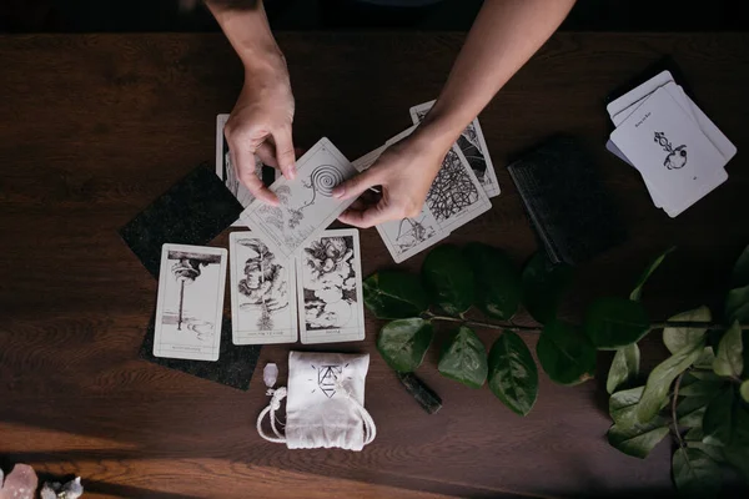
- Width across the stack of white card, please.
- 0.092 m
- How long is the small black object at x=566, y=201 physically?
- 0.127 m
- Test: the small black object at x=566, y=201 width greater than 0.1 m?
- No
